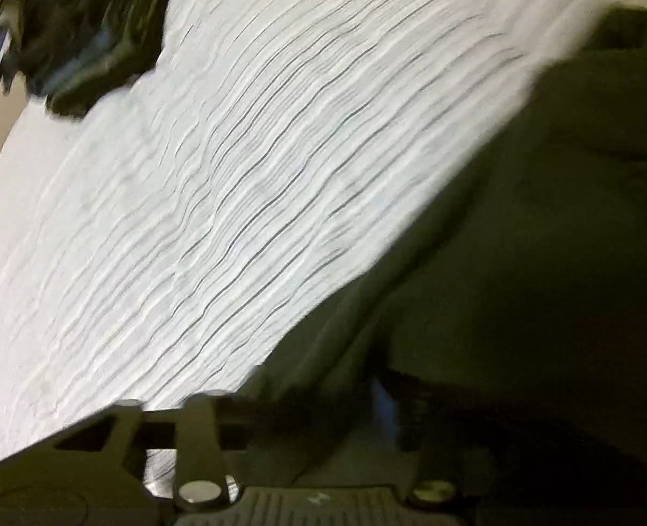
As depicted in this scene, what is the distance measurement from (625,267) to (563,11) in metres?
0.145

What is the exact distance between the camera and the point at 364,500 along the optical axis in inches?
2.38

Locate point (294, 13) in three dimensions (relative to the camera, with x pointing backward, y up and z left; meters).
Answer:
(-0.252, 0.183, 0.021)

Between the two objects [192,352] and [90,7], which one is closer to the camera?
[192,352]

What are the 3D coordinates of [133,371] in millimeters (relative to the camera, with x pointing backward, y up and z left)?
(-258, -76, 137)

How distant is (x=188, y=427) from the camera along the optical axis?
0.275ft

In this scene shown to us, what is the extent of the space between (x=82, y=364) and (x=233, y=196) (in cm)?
21.6

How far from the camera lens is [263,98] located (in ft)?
0.800

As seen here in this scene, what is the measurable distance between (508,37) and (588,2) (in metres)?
0.055

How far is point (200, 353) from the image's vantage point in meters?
0.225

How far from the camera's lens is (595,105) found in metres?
0.117

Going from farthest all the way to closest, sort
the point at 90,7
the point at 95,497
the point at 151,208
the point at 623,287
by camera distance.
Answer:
the point at 90,7, the point at 151,208, the point at 623,287, the point at 95,497

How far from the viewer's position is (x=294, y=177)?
0.215m

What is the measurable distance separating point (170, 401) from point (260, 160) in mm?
159

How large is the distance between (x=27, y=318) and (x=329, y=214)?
0.417 metres

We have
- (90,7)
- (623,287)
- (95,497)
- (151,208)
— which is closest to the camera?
(95,497)

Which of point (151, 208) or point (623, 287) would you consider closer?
point (623, 287)

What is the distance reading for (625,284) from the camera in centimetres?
9.6

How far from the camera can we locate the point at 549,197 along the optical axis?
12.1cm

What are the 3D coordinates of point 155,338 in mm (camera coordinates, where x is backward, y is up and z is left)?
(-251, -50, 114)

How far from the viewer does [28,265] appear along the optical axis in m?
0.408

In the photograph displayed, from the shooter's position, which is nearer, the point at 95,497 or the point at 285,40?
the point at 95,497

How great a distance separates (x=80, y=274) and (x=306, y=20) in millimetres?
297
